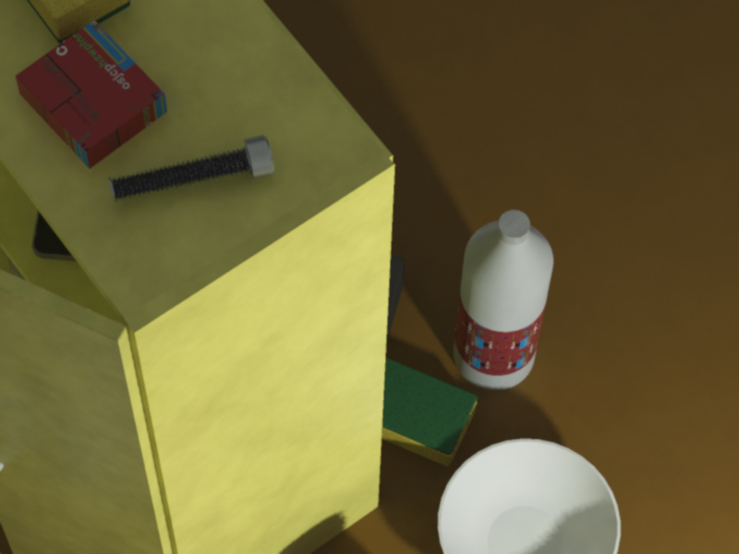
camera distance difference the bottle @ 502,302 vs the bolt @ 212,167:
0.6 m
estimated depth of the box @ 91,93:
1.7 m
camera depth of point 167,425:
1.8 m
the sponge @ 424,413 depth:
2.4 m
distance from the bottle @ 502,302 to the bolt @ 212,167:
0.6 m
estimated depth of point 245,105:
1.7 m
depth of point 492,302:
2.3 m
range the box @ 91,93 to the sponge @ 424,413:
0.8 m
